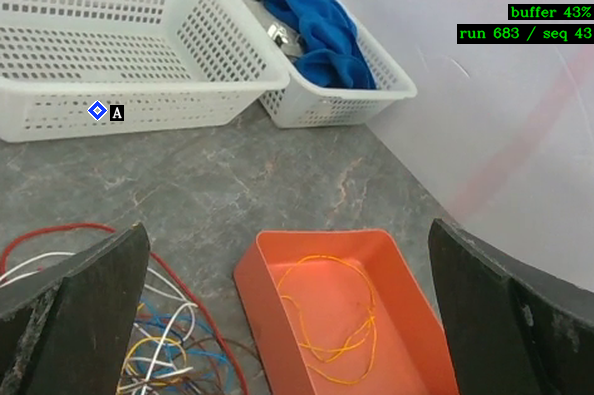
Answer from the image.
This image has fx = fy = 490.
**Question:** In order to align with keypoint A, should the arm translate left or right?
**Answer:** left

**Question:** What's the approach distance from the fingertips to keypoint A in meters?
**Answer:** roughly 0.264 m

